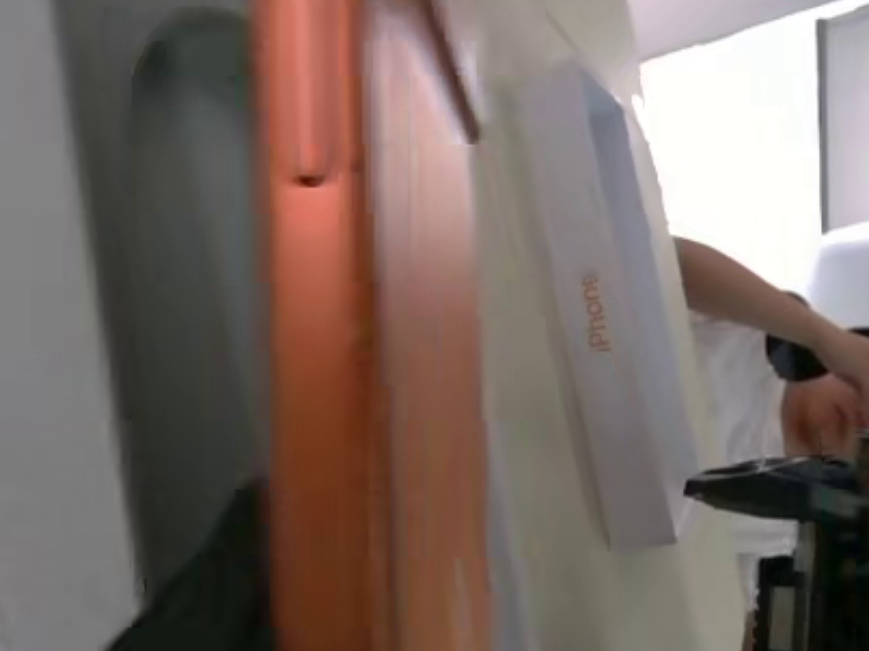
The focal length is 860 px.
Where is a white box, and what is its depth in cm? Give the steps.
Pixel: (581, 171)
Edge pixels: (559, 65), (664, 545)
Size in pixels = √((664 − 559)² + (545 − 65)²) = 491 px
True size ≈ 18.9 cm
Distance from the camera = focal length × true size ÷ size in pixels = 860 × 18.9 ÷ 491 = 33.1 cm
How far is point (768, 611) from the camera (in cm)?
26.6
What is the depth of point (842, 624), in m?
0.251
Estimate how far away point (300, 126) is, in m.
0.063
